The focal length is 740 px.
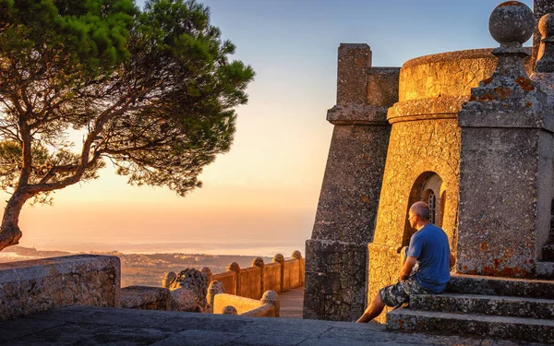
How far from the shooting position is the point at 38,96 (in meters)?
13.2

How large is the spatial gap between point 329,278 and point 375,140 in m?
2.78

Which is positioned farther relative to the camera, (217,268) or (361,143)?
(217,268)

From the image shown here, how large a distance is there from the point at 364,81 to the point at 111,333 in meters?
9.87

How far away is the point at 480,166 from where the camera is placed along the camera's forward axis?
6.18 m

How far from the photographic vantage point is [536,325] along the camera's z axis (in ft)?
16.8

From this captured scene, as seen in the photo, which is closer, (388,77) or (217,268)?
(388,77)

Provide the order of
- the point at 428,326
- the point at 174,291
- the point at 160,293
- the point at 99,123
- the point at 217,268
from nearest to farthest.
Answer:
the point at 428,326 → the point at 160,293 → the point at 174,291 → the point at 99,123 → the point at 217,268

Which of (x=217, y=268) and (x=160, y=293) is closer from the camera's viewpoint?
(x=160, y=293)

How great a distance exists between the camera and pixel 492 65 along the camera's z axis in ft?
39.3

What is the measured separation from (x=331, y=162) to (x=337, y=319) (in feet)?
9.91

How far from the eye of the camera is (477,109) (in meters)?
6.21

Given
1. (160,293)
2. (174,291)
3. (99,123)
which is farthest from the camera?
(99,123)

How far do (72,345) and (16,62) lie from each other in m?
8.11

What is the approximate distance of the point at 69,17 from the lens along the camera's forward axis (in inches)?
475

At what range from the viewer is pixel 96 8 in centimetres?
1265

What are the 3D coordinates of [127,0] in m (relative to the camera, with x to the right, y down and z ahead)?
(-2.64, -3.06, 13.12)

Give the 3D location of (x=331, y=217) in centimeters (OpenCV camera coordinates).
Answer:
(104, 85, 1427)

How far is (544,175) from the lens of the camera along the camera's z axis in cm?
622

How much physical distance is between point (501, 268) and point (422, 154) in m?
6.58

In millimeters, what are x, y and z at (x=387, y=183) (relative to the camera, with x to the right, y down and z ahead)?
(1984, 183, 13312)

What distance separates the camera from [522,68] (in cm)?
650

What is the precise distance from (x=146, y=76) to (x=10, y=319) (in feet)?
27.1
